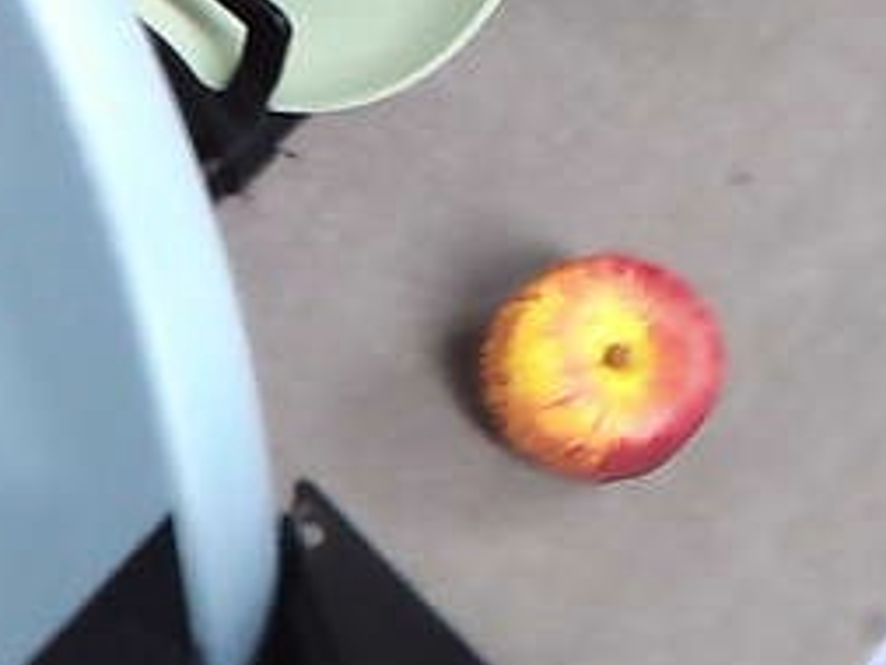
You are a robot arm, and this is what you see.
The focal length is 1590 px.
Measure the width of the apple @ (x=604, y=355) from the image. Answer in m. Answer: ~0.069 metres
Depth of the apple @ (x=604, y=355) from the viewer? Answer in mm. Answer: ~484 millimetres
